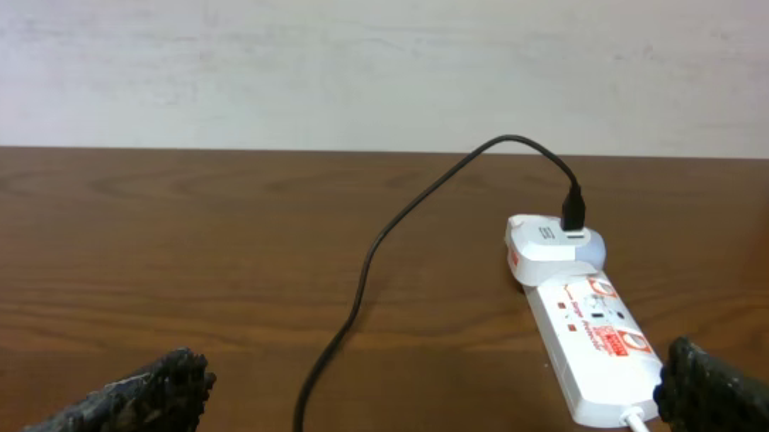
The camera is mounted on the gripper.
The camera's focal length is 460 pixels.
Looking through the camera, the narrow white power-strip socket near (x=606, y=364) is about 27.9 cm away.
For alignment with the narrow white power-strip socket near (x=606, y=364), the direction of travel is right.
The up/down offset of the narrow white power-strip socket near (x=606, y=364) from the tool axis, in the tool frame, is 12.4 cm down.
